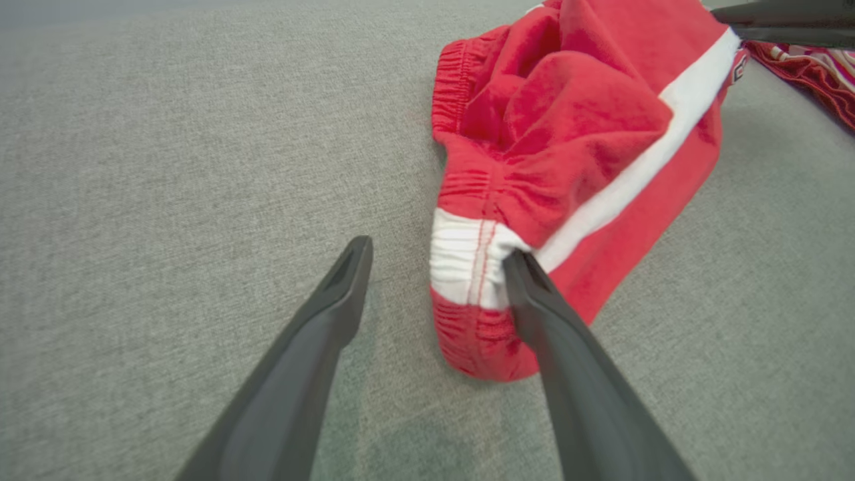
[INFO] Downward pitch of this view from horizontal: 58°
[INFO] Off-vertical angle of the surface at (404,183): 90°
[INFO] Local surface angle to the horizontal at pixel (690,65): 12°
